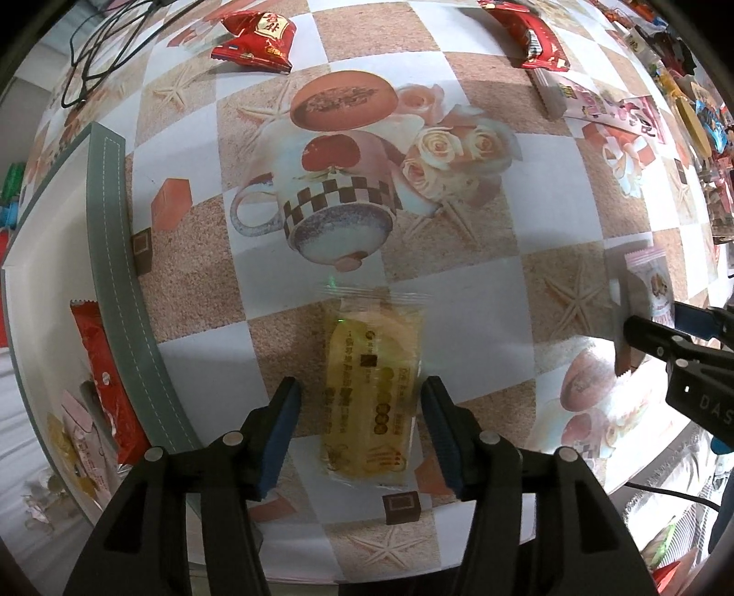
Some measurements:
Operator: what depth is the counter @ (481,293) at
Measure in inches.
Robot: 3.9 inches
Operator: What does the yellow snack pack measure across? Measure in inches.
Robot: 1.2 inches
